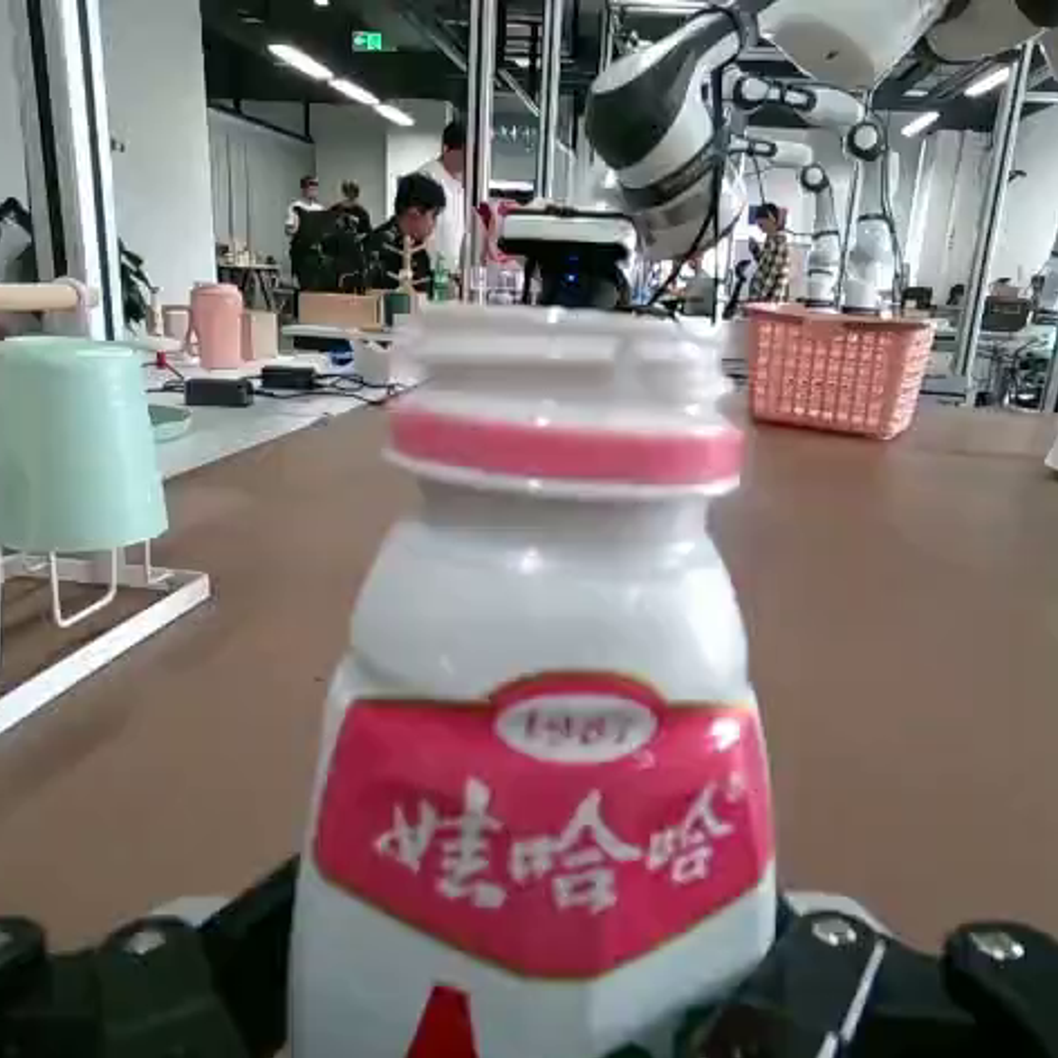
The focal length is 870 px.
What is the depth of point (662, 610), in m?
0.087
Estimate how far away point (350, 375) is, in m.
1.536
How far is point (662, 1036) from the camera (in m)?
0.093
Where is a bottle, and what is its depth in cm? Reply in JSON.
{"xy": [536, 864], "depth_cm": 8.3}
